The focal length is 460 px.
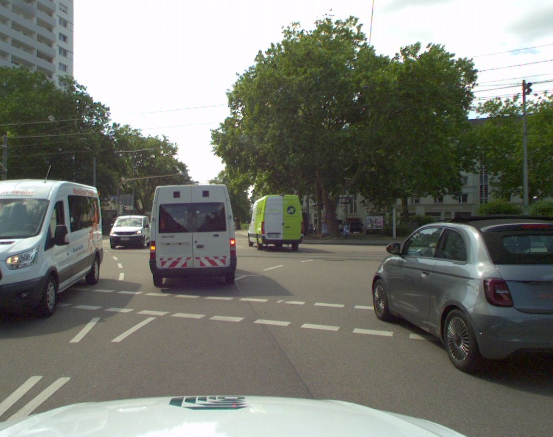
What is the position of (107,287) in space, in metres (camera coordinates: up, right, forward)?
(-1.58, -3.95, 10.21)

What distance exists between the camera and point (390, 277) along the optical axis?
6.80m

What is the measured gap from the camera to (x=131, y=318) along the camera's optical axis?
704 centimetres

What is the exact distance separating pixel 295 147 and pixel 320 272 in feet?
79.9

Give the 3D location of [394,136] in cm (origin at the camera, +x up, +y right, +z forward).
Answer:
(640, 895, 3888)

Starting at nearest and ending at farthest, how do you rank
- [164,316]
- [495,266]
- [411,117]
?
[495,266], [164,316], [411,117]

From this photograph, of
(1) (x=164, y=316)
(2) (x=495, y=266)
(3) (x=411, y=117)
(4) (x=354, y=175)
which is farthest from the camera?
(4) (x=354, y=175)

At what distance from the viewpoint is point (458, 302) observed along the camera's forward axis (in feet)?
16.4

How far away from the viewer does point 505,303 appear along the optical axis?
454 cm

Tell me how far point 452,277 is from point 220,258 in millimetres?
5841

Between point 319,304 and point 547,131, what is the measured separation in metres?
65.8

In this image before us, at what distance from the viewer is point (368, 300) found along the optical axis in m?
8.98

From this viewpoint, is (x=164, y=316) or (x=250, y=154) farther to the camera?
(x=250, y=154)

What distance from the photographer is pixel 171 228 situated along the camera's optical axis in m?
12.3

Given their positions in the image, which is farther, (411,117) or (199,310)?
(411,117)

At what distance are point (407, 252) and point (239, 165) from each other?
38310 mm

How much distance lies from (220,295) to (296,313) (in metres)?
2.71

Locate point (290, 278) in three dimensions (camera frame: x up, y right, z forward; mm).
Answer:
(-1497, 250, 11957)

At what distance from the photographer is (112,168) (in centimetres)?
5920

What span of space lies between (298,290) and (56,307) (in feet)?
15.9

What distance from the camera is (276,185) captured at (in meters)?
59.3

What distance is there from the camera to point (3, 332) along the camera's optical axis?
614 centimetres

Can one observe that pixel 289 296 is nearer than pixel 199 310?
No
